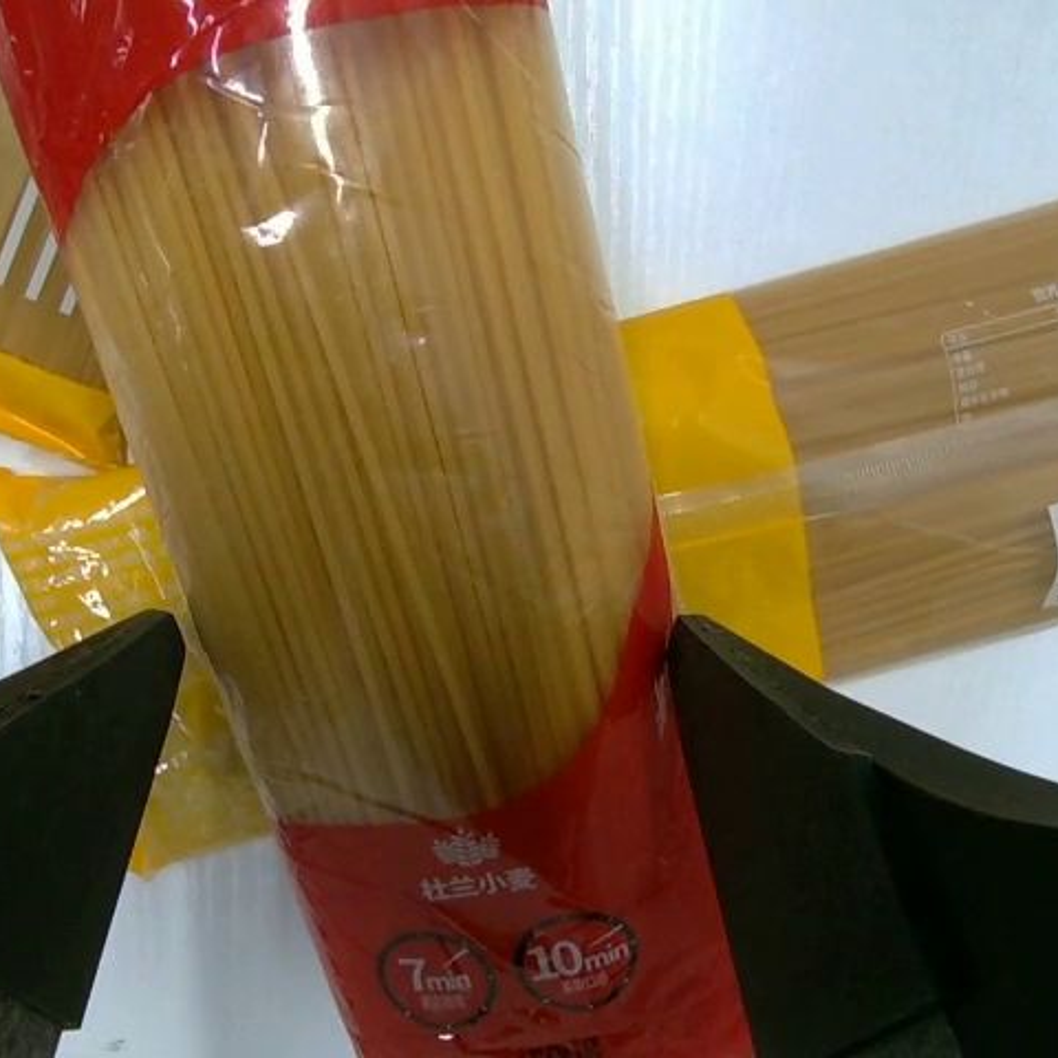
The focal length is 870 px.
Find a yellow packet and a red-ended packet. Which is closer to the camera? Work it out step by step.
Yellow packet: pixel (878, 417), depth ≈ 15.8 cm
Red-ended packet: pixel (391, 483), depth ≈ 11.8 cm
Compare the depths: 11.8 < 15.8
Closer: red-ended packet
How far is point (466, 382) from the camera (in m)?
0.117
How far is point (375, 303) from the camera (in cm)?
11.2
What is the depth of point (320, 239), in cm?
11.0
